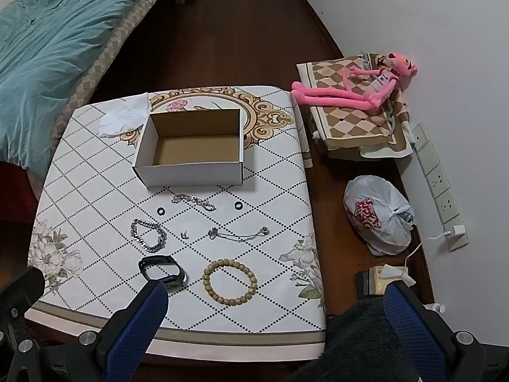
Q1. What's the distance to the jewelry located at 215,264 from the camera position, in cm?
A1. 38 centimeters

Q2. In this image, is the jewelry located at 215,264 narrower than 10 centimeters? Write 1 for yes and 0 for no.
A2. 1

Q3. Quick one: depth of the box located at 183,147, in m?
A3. 0.46 meters

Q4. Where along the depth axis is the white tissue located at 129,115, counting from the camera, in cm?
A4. 48 centimeters

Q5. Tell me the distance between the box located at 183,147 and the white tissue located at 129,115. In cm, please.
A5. 17 centimeters

